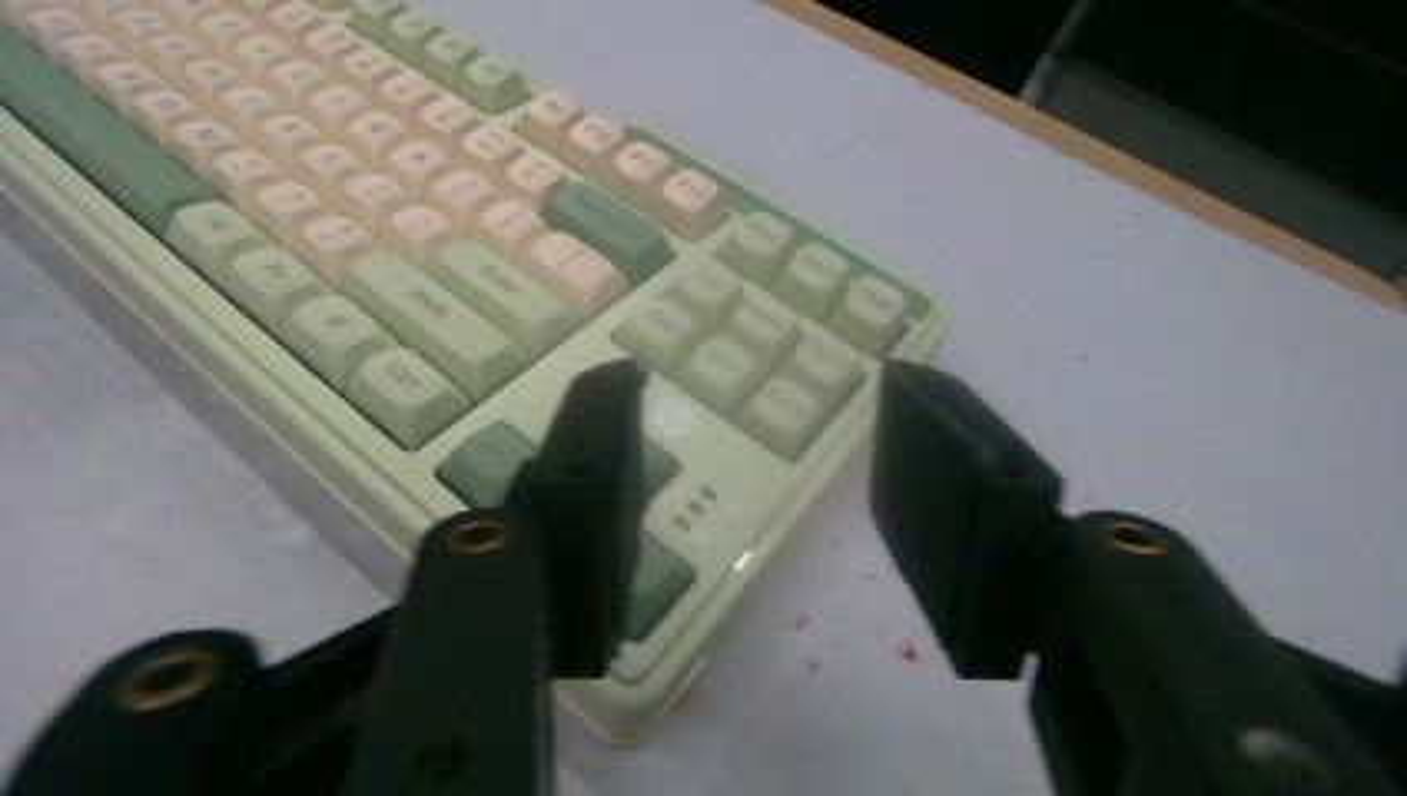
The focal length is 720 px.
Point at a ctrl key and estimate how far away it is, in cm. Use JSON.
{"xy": [403, 393], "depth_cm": 15.9}
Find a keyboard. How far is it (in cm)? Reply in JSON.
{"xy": [396, 240], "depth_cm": 19.2}
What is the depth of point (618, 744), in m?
0.144
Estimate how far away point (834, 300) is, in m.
0.204
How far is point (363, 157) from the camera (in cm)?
21.3
